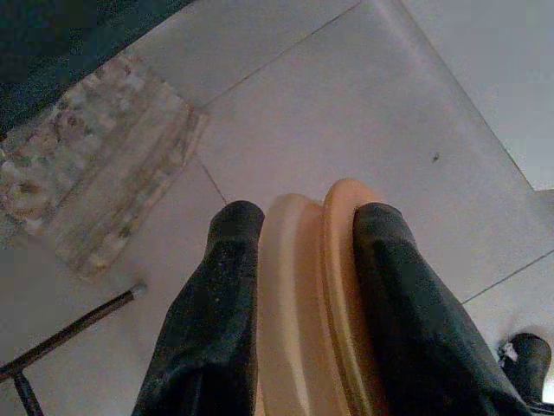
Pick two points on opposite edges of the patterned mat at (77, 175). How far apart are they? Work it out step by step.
True span ≈ 41.6 cm
Endpoints: (35, 235), (152, 72)
Span in the image = sqrt((152 - 35)^2 + (235 - 72)^2) = 201 px
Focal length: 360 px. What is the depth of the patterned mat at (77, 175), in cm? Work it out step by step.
Depth = focal length * true span / span in the image = 360 * 41.6 / 201 = 74.5 cm
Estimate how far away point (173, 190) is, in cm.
70.7
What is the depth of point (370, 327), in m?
0.07
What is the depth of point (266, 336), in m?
0.07
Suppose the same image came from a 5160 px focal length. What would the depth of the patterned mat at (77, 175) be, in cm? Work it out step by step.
Depth = focal length * true span / span in the image = 5160 * 41.6 / 201 = 1067.9 cm
